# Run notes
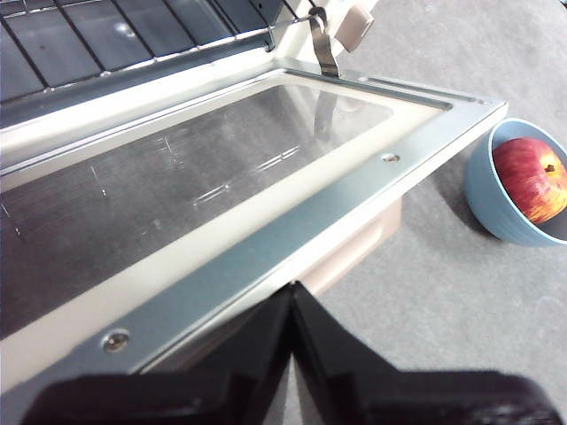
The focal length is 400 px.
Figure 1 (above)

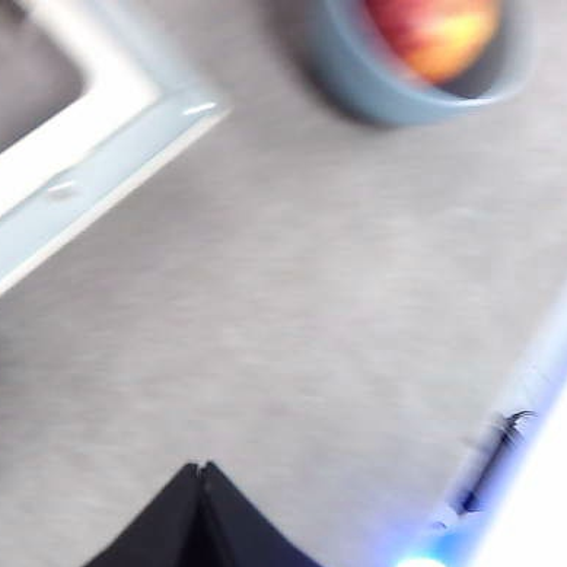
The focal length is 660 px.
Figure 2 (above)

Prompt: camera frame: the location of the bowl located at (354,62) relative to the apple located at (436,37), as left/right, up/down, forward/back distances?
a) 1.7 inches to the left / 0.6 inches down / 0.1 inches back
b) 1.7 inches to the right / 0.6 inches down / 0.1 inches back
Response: a

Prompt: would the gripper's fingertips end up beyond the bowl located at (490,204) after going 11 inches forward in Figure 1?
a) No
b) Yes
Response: b

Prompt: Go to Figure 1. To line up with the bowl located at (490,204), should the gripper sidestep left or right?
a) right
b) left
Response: a

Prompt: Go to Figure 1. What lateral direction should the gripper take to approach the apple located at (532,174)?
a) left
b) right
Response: b

